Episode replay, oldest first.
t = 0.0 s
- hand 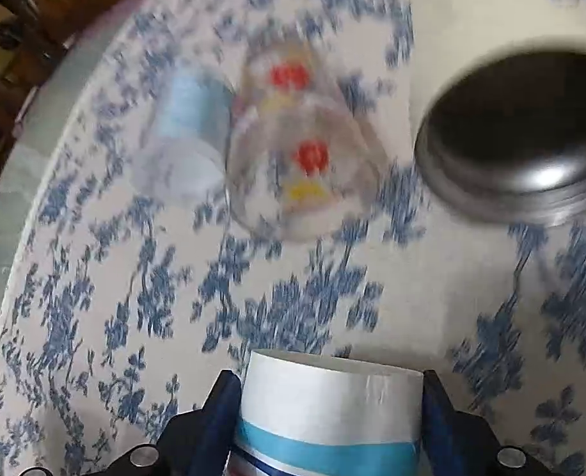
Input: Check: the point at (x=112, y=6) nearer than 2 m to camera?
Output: Yep
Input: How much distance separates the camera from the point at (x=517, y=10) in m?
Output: About 0.091 m
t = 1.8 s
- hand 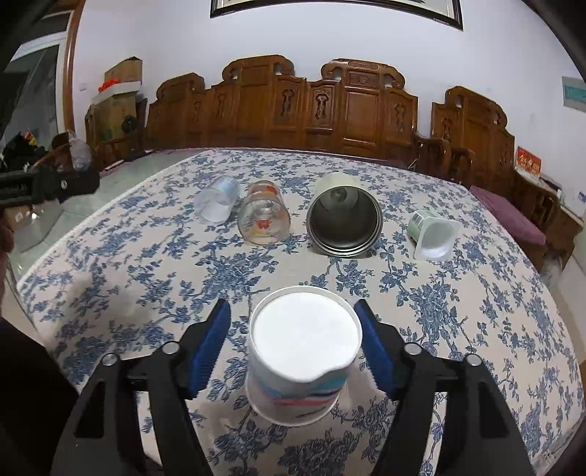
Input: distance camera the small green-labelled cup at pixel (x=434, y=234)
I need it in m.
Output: About 0.263 m
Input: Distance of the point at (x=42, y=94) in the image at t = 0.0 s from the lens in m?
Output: About 1.235 m
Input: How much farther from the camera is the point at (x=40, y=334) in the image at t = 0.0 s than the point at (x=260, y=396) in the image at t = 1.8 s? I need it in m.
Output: 0.206 m
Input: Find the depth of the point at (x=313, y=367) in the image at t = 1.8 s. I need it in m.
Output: About 0.078 m
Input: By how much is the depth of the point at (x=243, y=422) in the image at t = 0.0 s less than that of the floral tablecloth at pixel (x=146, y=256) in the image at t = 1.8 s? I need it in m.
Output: 0.173 m
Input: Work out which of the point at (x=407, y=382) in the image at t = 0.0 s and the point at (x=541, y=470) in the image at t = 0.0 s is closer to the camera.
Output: The point at (x=541, y=470) in the image at t = 0.0 s
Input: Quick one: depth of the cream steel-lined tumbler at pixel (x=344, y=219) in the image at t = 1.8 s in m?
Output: About 0.288 m
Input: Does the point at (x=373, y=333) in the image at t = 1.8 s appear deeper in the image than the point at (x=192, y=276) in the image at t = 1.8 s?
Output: Nope
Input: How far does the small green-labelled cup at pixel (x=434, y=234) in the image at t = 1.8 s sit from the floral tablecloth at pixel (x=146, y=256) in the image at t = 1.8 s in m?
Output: About 0.396 m
